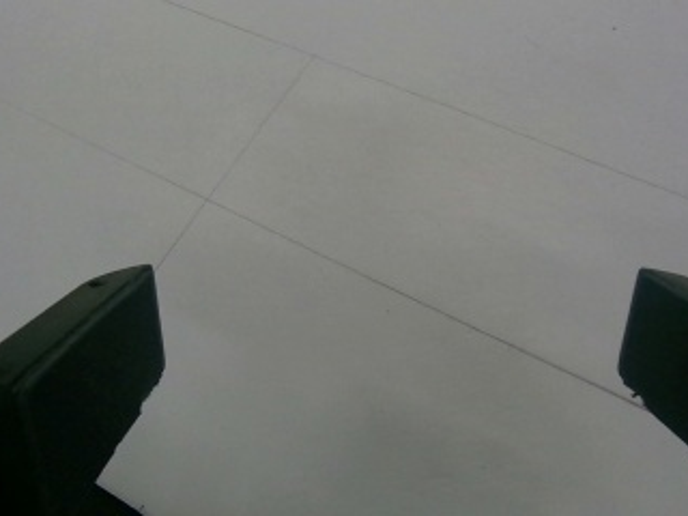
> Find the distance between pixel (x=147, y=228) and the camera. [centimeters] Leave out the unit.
19.7
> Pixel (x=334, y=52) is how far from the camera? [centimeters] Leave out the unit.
23.3
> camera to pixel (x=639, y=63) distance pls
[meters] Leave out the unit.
0.225
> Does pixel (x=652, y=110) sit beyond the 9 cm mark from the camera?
yes
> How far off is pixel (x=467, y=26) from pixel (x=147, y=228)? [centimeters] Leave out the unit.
18.5
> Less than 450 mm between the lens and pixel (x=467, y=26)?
yes
